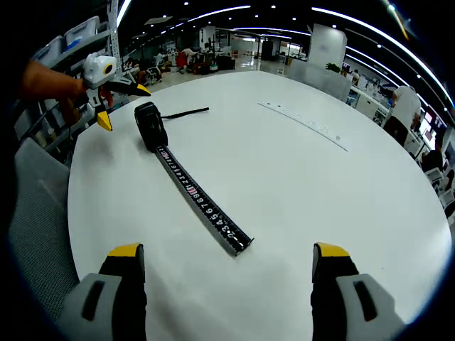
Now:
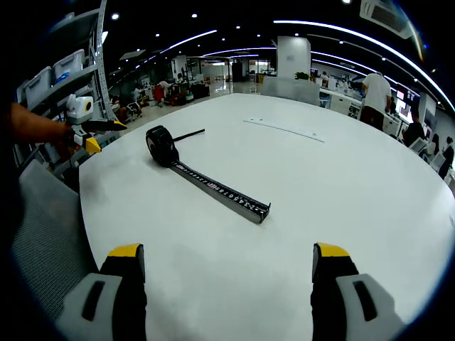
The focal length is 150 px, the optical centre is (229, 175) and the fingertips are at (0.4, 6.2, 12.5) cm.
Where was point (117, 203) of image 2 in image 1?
[102, 186]
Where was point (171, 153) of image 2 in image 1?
[159, 136]
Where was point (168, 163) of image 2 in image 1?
[154, 148]
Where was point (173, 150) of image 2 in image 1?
[162, 132]
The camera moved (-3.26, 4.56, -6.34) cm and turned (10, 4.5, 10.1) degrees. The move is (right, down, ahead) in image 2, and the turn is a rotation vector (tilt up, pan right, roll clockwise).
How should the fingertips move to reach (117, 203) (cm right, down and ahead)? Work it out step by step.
In image 1: (102, 186)
Lens distortion: too large to triangulate
Depth by eye ≈ 24.2 cm
Right of the camera ≈ -22.8 cm
Down from the camera ≈ 5.8 cm
Offset = (right, down, depth) - fingertips = (-22.8, 5.8, 24.2) - (0.4, 6.2, 12.5) = (-23.2, -0.4, 11.7) cm
Would closing now pinch that exact spot? no
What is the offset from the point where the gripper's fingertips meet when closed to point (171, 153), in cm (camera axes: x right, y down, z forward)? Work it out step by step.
In image 1: (159, 136)
Lens distortion: too large to triangulate
Depth by eye ≈ 31.6 cm
Right of the camera ≈ -12.8 cm
Down from the camera ≈ -4.9 cm
Offset = (right, down, depth) - fingertips = (-12.8, -4.9, 31.6) - (0.4, 6.2, 12.5) = (-13.2, -11.1, 19.1) cm
Would closing now pinch that exact spot? no
